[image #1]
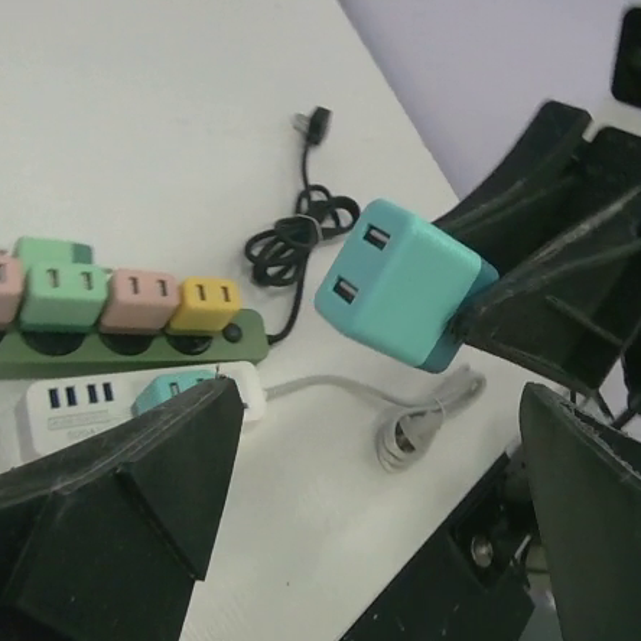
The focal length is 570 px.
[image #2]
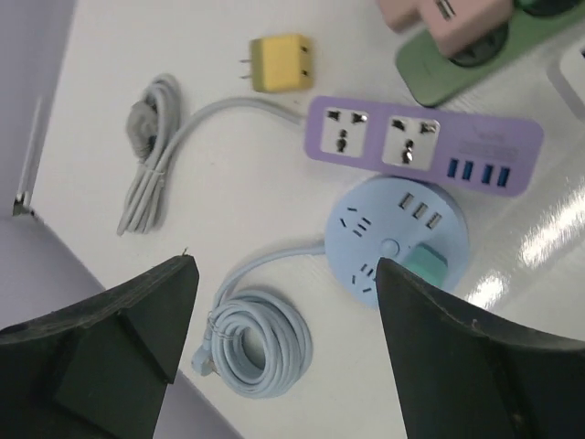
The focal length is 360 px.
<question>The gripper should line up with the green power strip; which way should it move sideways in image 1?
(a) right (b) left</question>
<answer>b</answer>
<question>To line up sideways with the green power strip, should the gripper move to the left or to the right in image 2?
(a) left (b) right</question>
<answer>b</answer>
